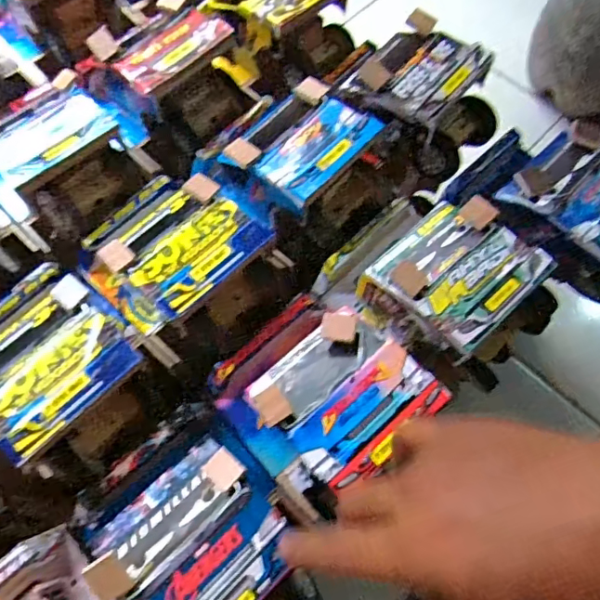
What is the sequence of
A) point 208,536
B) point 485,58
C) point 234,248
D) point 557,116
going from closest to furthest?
point 208,536 → point 234,248 → point 485,58 → point 557,116

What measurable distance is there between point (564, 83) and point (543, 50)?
69mm

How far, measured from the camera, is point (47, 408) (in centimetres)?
35.0

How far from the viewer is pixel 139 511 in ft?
1.148

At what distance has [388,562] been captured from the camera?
0.694ft

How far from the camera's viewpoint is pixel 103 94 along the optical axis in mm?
550

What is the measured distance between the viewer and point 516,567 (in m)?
0.188

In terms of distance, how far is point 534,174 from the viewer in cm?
43.3

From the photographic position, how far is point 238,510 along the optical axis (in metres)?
0.332

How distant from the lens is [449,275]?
15.55 inches

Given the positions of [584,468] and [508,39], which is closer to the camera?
[584,468]

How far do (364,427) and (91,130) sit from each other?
1.045 feet

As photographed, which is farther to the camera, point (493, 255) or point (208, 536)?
point (493, 255)

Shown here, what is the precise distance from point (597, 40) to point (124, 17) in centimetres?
60.2

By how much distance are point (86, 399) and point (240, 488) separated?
118mm

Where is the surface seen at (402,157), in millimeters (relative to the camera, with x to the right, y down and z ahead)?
(97, -135, 505)

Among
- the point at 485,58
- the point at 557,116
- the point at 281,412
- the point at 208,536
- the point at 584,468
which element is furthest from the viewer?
the point at 557,116

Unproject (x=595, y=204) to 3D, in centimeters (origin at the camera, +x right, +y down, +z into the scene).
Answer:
(23.0, -7.4, 41.6)

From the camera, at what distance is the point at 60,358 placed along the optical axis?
37.2cm

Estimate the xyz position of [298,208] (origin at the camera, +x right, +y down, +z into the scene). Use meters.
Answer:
(-0.001, -0.072, 0.419)

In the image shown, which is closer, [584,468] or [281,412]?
[584,468]

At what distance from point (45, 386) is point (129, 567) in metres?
0.131

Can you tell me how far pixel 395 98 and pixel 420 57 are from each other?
0.175ft
